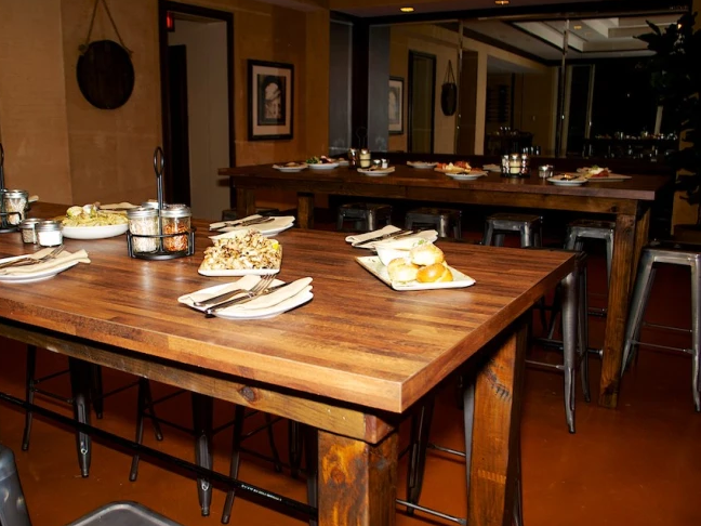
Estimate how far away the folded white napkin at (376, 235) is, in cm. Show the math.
Edges: (345, 241), (399, 228)
True span ≈ 17.6 cm
Apparent span = sqrt((399 - 345)^2 + (241 - 228)^2) = 56 px
Focal length ≈ 690 px
Depth = focal length * true span / apparent span = 690 * 17.6 / 56 = 216.9 cm
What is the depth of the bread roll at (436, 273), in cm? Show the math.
Edges: (416, 276), (451, 272)
True span ≈ 8.3 cm
Apparent span = sqrt((451 - 416)^2 + (276 - 272)^2) = 35 px
Depth = focal length * true span / apparent span = 690 * 8.3 / 35 = 163.6 cm
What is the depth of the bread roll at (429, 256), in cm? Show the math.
Edges: (409, 254), (444, 254)
True span ≈ 8.1 cm
Apparent span = 444 - 409 = 35 px
Depth = focal length * true span / apparent span = 690 * 8.1 / 35 = 159.7 cm
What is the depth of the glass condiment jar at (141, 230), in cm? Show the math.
Edges: (141, 206), (145, 253)
True span ≈ 13.7 cm
Apparent span = sqrt((145 - 141)^2 + (253 - 206)^2) = 47 px
Depth = focal length * true span / apparent span = 690 * 13.7 / 47 = 201.1 cm
